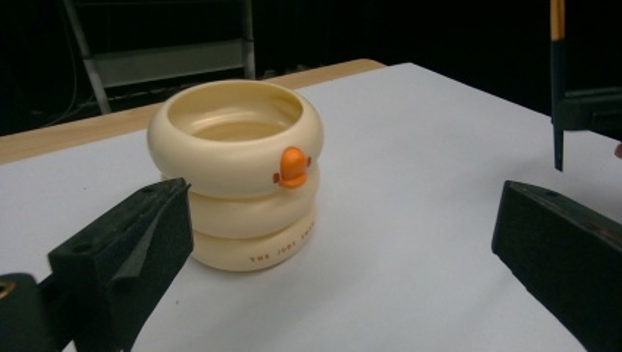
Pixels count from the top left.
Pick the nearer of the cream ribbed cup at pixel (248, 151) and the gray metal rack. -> the cream ribbed cup
